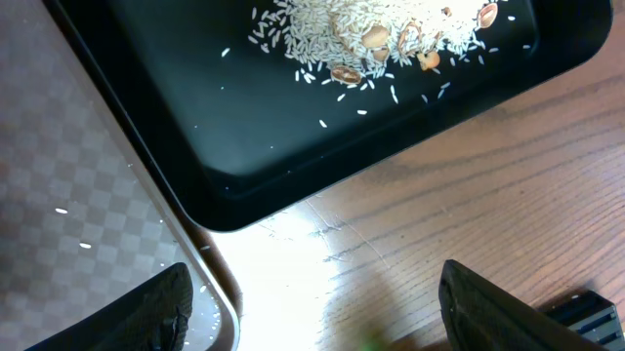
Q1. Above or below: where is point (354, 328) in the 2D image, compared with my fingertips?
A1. below

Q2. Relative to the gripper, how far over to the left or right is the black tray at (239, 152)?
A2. left: 4.8 centimetres

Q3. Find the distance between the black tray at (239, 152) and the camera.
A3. 21.6 centimetres

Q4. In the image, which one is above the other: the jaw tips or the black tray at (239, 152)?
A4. the black tray at (239, 152)

